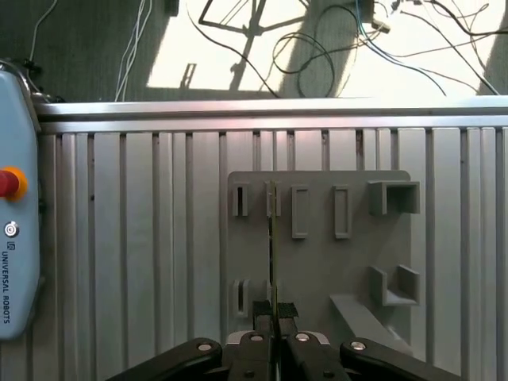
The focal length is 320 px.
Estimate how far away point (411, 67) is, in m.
1.176
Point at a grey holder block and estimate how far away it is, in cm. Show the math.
Pixel: (399, 290)
Edge pixels: (369, 285), (418, 285)
Size in the image = 418 - 369 = 49 px
Physical size ~ 5.0 cm
Depth = focal length * physical size / size in the image = 320 * 5.0 / 49 = 32.7 cm
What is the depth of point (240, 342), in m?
0.113
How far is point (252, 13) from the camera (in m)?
1.199
